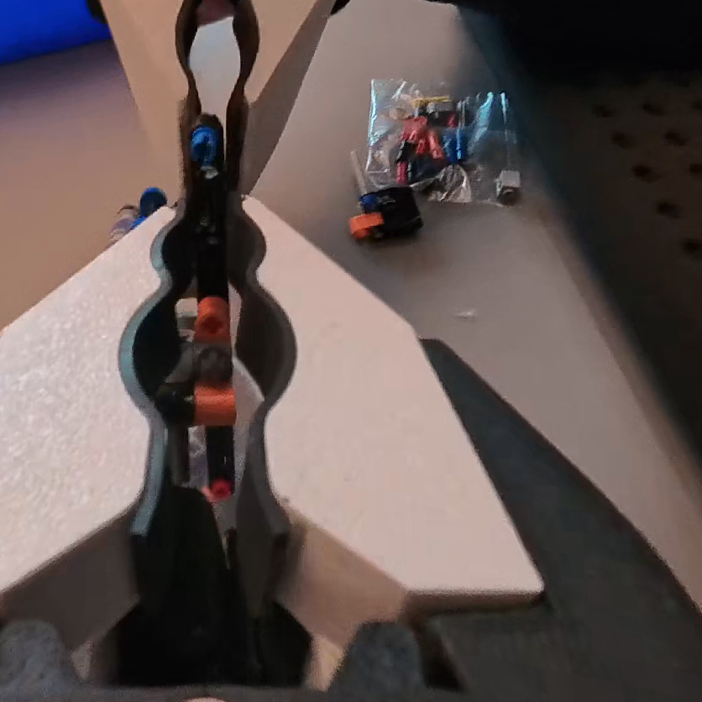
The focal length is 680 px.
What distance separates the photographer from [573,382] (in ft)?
0.938

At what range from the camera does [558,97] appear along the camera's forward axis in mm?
344

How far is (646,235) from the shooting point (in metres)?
0.297

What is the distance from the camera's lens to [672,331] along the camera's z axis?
27.9cm

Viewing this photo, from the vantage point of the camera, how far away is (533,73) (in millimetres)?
356

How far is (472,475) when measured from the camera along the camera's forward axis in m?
0.081

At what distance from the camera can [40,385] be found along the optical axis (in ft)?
0.266

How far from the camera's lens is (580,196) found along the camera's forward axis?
0.318 metres

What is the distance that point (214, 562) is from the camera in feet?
0.731
